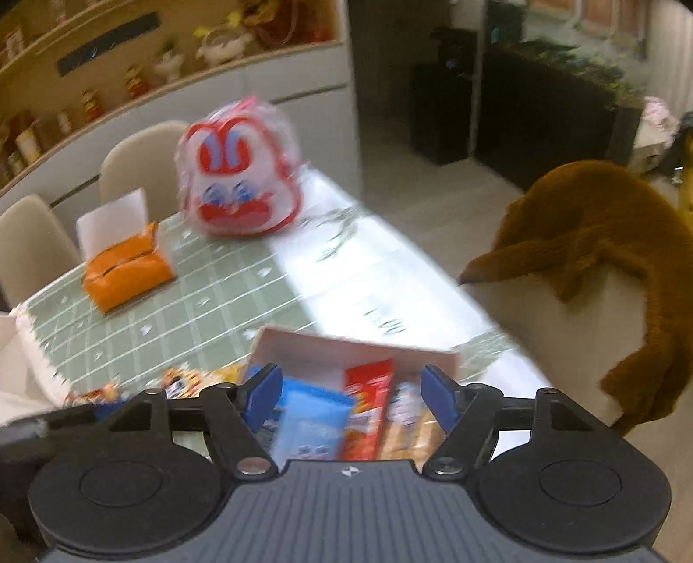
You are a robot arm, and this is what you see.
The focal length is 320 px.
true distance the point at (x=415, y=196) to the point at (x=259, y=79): 118 centimetres
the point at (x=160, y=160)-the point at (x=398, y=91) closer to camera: the point at (x=160, y=160)
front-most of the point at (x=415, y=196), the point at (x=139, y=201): the point at (x=139, y=201)
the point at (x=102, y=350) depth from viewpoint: 39 centimetres
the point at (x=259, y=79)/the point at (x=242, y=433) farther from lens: the point at (x=259, y=79)
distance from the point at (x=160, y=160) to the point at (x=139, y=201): 55 centimetres
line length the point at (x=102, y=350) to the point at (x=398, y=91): 293 centimetres
